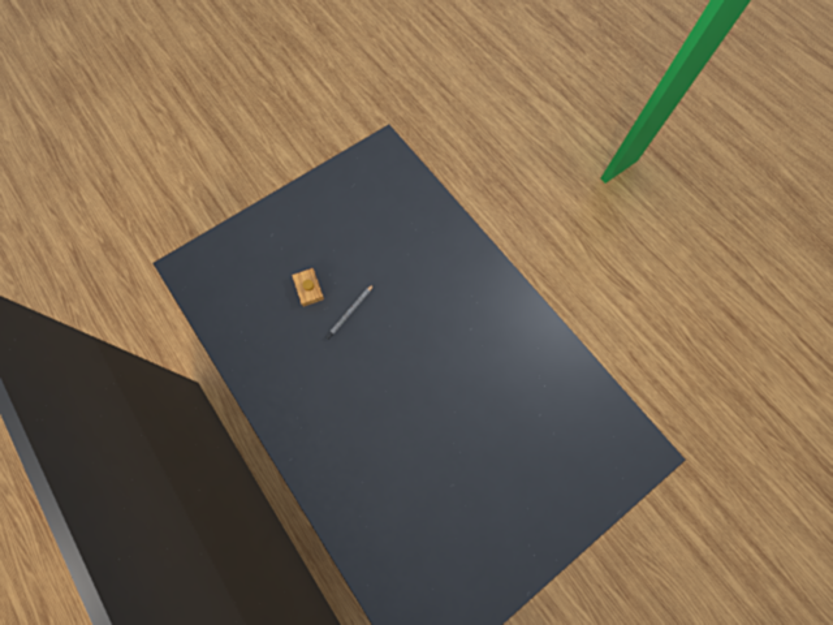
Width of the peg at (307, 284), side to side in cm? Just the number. 2.2
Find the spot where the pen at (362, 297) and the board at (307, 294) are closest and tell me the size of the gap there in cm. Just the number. 5.8
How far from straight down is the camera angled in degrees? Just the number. 19
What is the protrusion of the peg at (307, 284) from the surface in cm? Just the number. 1.1
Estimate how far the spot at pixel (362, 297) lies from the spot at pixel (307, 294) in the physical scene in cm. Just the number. 11.3
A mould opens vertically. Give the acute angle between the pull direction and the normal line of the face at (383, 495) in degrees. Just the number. 0
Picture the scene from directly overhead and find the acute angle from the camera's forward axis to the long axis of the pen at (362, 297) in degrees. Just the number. 37
